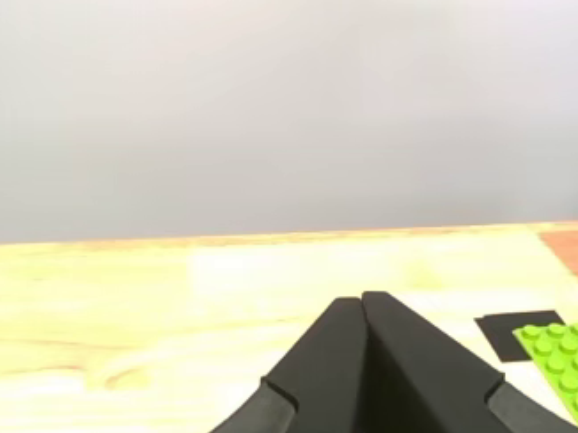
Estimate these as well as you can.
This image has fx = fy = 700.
Relative to the camera, the surface at (6,128) sits at a depth of 979 mm.
Relative to the camera, the surface at (426,105) sits at a depth of 1050 mm.
The distance from the camera to the surface at (233,123) is 1021 mm.
Looking at the surface at (110,421) and the surface at (153,187), what sits nearer the lens is the surface at (110,421).
From the lens, the surface at (188,398) is about 363 mm away.
The camera sees the surface at (325,394) at a depth of 71 mm.
Taking depth into account, the surface at (233,123) and the surface at (325,394) are 967 mm apart.
